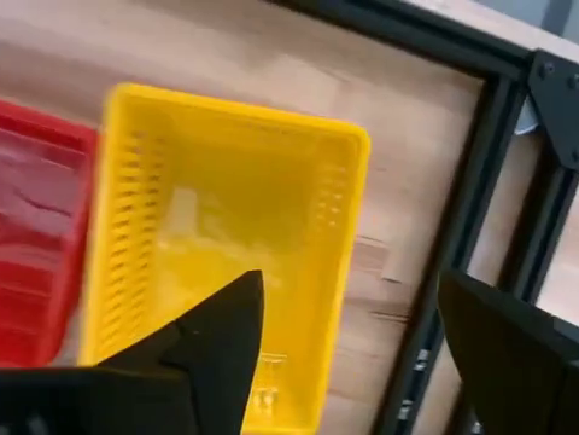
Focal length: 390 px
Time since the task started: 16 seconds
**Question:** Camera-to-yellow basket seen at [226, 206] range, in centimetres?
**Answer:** 24.1 cm.

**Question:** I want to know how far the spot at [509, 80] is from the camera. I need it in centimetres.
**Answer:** 23.4 cm.

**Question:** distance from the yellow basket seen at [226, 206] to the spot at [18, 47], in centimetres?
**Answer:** 14.5 cm.

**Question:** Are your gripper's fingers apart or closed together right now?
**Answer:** They are apart.

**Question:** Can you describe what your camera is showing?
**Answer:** My dark gripper fingers are over a yellow basket on a wooden surface, with part of a red container on the left and black metal framing on the right.

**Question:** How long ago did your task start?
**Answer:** 16 seconds ago

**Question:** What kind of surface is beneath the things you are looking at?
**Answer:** They are on a light wood surface with visible grain.

